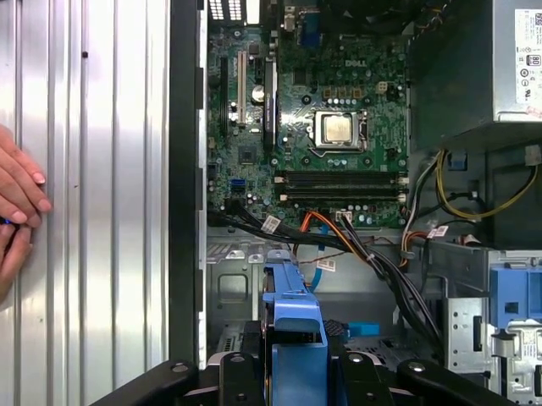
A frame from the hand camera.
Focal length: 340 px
How far is it from the surface at column 31, row 371 over to the surface at column 187, row 231? Answer in cm. Roughly is fine. Tell me briefly. Somewhere around 34 centimetres.
If you measured straight from the surface at column 74, row 51 to the surface at column 190, row 285 with a ruler, what would you get? Answer in cm. Roughly is fine. Answer in a sentence. It's about 36 centimetres.
How far from the camera would you say the surface at column 215, row 102 is? Answer in cm. Roughly is fine. Answer in a sentence. Its depth is about 41 centimetres.
Is the surface at column 471, row 194 or is the surface at column 187, row 231 the farther one from the camera? Answer in a sentence. The surface at column 471, row 194, it's more distant.
How far apart, point to point, are the surface at column 471, row 194 and the surface at column 215, row 102? Answer in cm. Roughly is fine. Answer in a sentence. I'd say 34 centimetres.
Which of the surface at column 190, row 285 or the surface at column 372, row 155 is the shorter distance from the camera? Answer in a sentence. The surface at column 190, row 285 is nearer the lens.
What distance separates the surface at column 74, row 51 from the camera? Answer in cm. Roughly is fine. Answer in a sentence. The depth is 42 centimetres.
